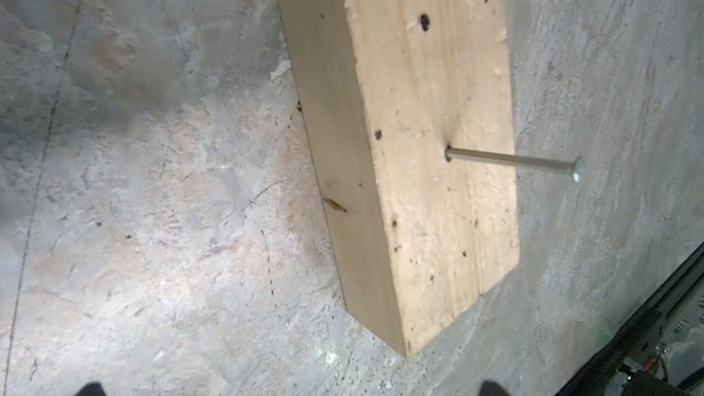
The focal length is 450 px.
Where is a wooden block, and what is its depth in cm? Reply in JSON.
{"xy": [384, 16], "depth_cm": 14.1}
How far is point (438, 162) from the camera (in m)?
0.17
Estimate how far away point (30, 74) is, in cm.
12.6
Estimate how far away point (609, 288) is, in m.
0.38
